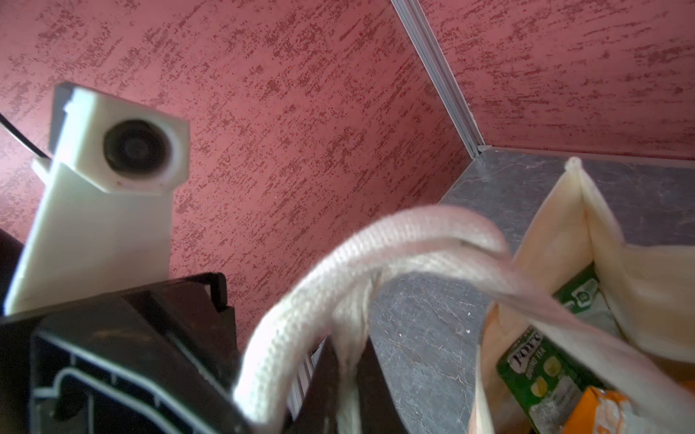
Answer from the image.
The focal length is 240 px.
Q: How far does the camera sit from pixel (63, 126)? A rough figure will do.
A: Judging by eye, pixel (63, 126) is 0.08 m from the camera.
Q: How far does the camera sit from pixel (545, 19)? A rough figure will do.
A: Judging by eye, pixel (545, 19) is 0.38 m from the camera.
Q: How far does the camera sit from pixel (294, 202)? A rough figure will do.
A: Judging by eye, pixel (294, 202) is 0.57 m from the camera.
Q: How far does the camera sit from pixel (345, 154)? A rough figure will do.
A: Judging by eye, pixel (345, 154) is 0.58 m from the camera.
Q: How far does the camera sit from pixel (532, 166)? A rough figure will do.
A: Judging by eye, pixel (532, 166) is 0.54 m from the camera.
